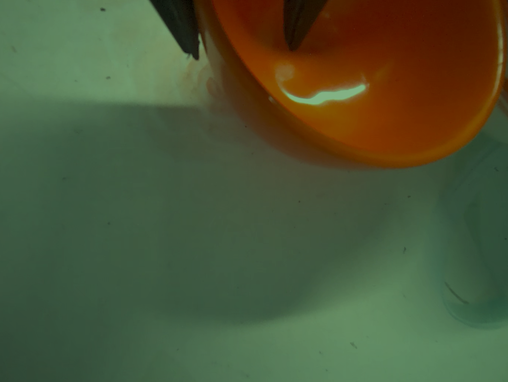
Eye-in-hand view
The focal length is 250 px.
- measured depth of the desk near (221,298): 109 mm
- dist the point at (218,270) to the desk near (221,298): 11 mm
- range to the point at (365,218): 131 mm
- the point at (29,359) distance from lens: 89 mm
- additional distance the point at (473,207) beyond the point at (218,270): 43 mm
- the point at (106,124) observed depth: 106 mm
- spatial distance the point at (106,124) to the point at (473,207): 204 mm
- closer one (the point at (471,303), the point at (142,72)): the point at (142,72)
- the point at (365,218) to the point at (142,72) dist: 128 mm
